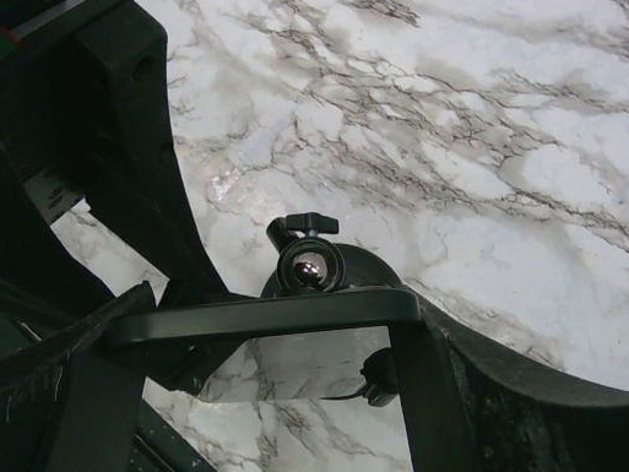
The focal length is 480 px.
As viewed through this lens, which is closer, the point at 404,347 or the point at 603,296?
the point at 404,347

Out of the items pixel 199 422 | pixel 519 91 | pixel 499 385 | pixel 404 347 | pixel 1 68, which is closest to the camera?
pixel 499 385

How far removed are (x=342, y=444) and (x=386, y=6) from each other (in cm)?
35.8

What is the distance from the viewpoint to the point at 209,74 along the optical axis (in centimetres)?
41.5

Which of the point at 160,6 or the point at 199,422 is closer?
the point at 199,422

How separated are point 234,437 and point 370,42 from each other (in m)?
0.34

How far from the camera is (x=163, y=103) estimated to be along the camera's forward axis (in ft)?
0.45

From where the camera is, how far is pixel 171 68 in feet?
1.37

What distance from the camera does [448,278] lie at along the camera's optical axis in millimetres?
363

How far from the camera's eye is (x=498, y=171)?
380 millimetres

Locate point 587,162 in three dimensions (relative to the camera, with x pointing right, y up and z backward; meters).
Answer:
(0.210, 0.057, -0.378)

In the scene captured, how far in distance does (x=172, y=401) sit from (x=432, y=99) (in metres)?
0.31

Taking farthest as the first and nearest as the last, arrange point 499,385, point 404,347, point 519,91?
point 519,91
point 404,347
point 499,385

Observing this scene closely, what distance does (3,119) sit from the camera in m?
0.11

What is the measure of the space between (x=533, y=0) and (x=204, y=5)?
28.8 centimetres

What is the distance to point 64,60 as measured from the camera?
0.11 meters

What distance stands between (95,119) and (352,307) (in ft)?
0.30

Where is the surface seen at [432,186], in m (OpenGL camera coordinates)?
(0.091, 0.038, -0.380)

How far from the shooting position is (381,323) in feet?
0.34

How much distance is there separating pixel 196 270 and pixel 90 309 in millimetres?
40

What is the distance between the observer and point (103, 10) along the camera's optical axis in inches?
4.50

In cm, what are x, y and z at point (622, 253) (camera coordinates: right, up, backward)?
(22.5, -1.3, -36.0)
